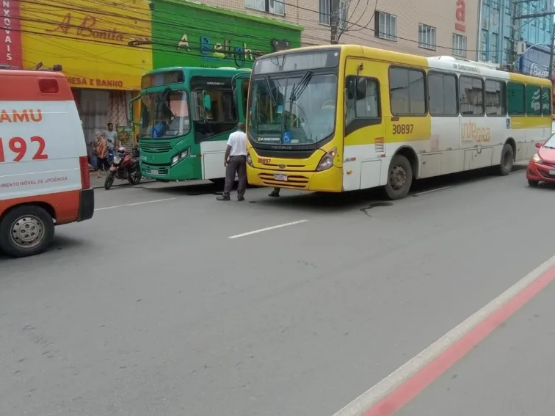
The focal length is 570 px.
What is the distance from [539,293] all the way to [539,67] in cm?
5094

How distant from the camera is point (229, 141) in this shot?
1220 centimetres

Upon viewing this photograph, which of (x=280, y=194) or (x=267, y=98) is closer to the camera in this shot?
(x=267, y=98)

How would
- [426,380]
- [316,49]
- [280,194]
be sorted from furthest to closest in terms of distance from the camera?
[280,194]
[316,49]
[426,380]

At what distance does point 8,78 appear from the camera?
23.7ft

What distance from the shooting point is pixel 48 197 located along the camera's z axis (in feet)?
25.1

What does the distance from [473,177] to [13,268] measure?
528 inches

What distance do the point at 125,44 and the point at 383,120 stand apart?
1137 centimetres

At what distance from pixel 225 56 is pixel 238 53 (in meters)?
0.59

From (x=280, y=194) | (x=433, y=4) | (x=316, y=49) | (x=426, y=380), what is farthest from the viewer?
(x=433, y=4)

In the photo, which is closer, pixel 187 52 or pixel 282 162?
pixel 282 162

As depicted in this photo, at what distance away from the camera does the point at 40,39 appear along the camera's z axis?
17021mm

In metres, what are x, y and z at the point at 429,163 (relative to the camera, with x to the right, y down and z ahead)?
(3.51, -1.02, 12.88)

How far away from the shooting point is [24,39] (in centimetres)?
1666

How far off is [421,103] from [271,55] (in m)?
3.56

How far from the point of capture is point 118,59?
19.1 meters

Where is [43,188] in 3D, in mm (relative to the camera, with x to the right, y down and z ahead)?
(-3055, -253, 7583)

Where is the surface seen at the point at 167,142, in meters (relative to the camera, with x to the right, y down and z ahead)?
(-2.65, -1.58, 13.83)

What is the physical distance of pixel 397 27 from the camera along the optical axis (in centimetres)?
3163

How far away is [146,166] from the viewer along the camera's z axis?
47.9 ft

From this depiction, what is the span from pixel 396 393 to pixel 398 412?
233 mm

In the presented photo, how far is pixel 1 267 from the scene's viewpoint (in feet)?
23.1

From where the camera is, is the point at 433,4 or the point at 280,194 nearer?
the point at 280,194
